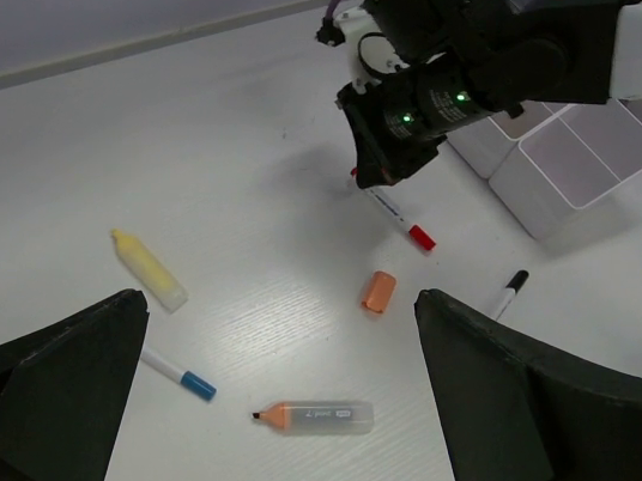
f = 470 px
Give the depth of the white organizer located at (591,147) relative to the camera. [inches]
20.3
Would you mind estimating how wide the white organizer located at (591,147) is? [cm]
9.7
